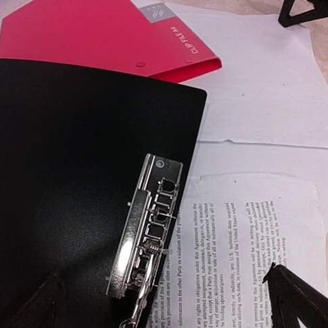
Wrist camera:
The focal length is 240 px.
[request] Let me check the distance from the point at (224, 106) to the point at (218, 260). Measure in cm.
[reply] 13.8 cm.
[request] Which is nearest the camera out of the point at (222, 10) and the point at (304, 288)?
[reply] The point at (304, 288).
[request] The point at (305, 302) or the point at (218, 260): which one is nearer the camera?
[reply] The point at (305, 302).
[request] does the point at (224, 106) sit further than 10 cm away from the lens
[reply] Yes.
[request] How far does the point at (144, 53) lie from the point of view of this shot? Measure in cm.
[reply] 22.7 cm.
[request] Compute the depth of the point at (140, 91) in camera coordinates. Measure in cm.
[reply] 20.3 cm.
